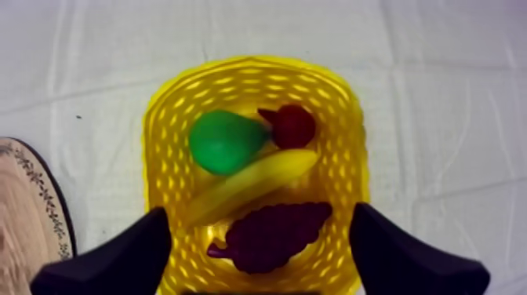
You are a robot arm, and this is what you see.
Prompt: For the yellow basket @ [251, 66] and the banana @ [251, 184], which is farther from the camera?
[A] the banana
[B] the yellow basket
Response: [A] the banana

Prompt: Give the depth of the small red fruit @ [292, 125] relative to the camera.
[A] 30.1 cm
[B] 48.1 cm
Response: [A] 30.1 cm

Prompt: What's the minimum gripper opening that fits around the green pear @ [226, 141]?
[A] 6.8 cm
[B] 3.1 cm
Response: [A] 6.8 cm

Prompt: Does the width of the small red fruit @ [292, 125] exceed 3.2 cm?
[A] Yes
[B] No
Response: [A] Yes

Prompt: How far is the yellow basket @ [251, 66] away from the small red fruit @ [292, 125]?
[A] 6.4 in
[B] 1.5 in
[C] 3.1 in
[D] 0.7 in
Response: [C] 3.1 in

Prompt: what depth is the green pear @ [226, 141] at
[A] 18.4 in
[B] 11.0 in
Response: [B] 11.0 in

